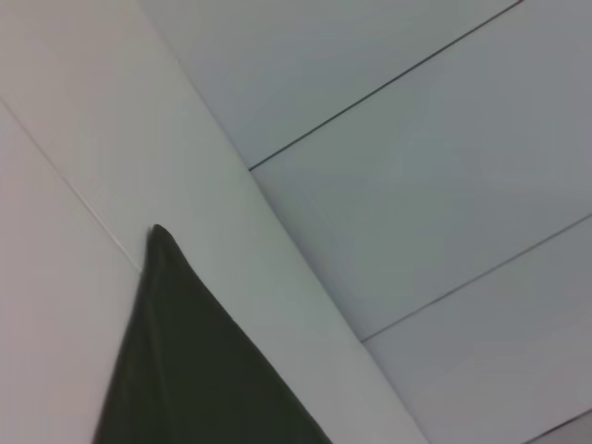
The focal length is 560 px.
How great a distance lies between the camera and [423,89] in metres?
0.939

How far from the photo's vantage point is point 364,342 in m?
1.058

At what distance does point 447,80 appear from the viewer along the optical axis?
93.5 cm

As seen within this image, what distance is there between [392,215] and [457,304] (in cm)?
20.9

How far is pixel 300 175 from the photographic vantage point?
985mm

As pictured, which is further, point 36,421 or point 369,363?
point 369,363

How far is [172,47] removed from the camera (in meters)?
0.930

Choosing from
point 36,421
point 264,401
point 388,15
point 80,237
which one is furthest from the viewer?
point 388,15

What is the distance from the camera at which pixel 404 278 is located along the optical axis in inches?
40.50

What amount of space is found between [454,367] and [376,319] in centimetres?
17.9

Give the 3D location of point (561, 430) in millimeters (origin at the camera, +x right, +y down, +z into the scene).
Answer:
(520, 394, 1091)

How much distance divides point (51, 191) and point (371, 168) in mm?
717

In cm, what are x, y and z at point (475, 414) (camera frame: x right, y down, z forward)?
(35.9, 36.5, 109.7)

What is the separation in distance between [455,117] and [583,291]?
400mm

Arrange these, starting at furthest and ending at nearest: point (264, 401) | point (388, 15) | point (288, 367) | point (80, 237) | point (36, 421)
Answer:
point (388, 15) > point (288, 367) > point (264, 401) > point (80, 237) > point (36, 421)

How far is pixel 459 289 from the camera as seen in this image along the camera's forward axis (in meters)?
1.033

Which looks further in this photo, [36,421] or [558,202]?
[558,202]

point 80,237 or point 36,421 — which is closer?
point 36,421

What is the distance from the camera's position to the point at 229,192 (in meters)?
0.747

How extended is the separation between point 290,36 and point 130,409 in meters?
0.769

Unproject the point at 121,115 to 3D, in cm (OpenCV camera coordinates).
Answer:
(-15.3, -10.1, 51.5)

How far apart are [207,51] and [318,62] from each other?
0.183 m

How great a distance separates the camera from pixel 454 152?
38.06 inches
